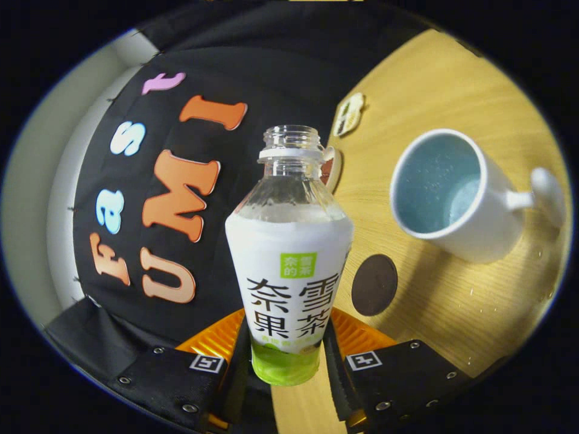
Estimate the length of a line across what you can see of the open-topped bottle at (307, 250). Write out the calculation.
True span ≈ 5.4 cm
Opposite edges: (234, 266), (351, 242)
Span in pixels = √((351 − 234)² + (266 − 242)²) = 119 px
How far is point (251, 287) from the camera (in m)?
0.09
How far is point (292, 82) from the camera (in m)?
0.70
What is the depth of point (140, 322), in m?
0.75
